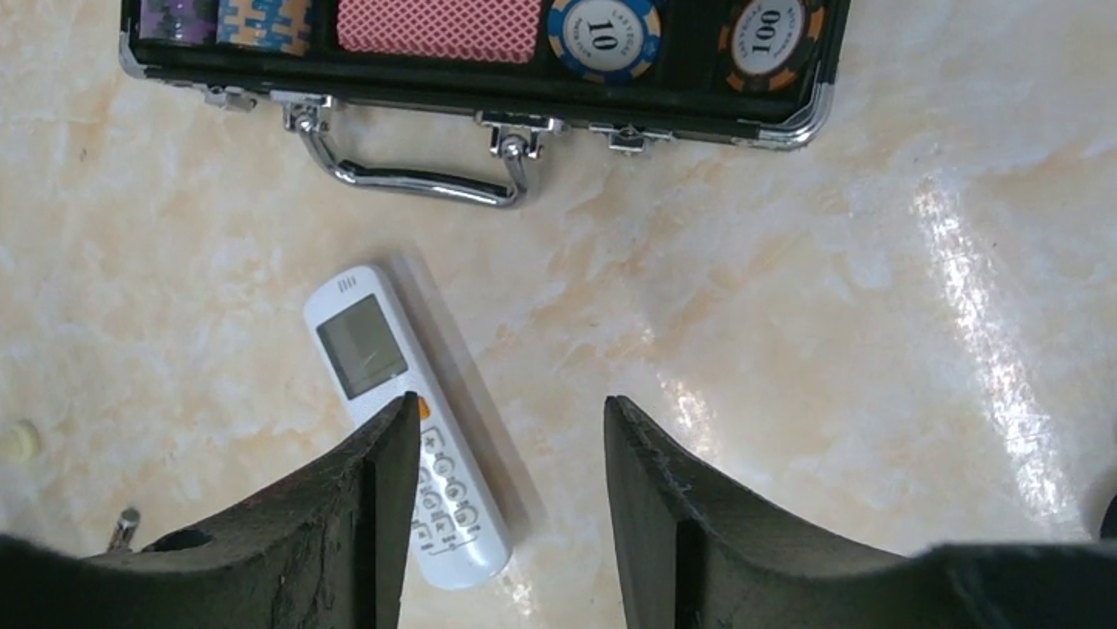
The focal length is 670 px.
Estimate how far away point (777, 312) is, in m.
0.247
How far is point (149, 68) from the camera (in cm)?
29.3
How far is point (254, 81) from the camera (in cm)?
27.4
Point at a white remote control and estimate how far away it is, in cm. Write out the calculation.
Location: (362, 333)
Edge pixels: (336, 275), (479, 583)
Apparent size = √((479 − 336)² + (583 − 275)²) = 340 px
True size ≈ 14.5 cm
Distance from the camera = focal length × true size ÷ apparent size = 670 × 14.5 ÷ 340 = 28.6 cm
